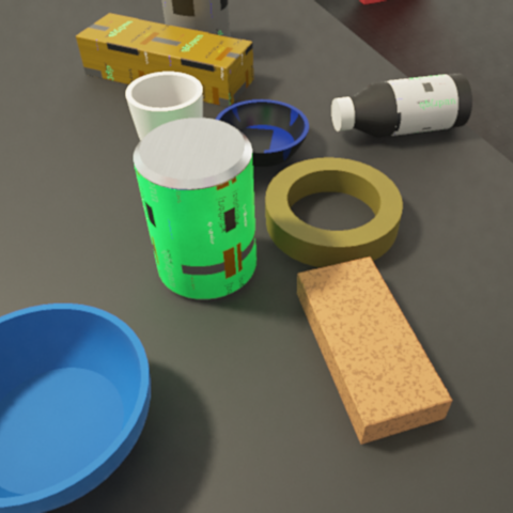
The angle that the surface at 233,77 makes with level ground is 90°.
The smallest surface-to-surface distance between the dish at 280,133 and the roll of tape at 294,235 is 22 millimeters.
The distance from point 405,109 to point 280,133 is 122 millimeters.
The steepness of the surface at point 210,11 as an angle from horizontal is 90°.
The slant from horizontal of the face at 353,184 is 90°.
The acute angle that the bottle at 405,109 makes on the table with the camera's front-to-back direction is 80°.
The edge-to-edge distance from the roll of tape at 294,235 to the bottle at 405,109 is 52 millimeters.
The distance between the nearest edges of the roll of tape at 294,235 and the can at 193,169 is 20 millimeters.
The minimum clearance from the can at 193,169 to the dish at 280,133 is 81 millimeters.
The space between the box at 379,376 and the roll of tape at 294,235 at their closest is 13 millimeters.
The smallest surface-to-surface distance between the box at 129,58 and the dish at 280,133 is 32 millimeters.
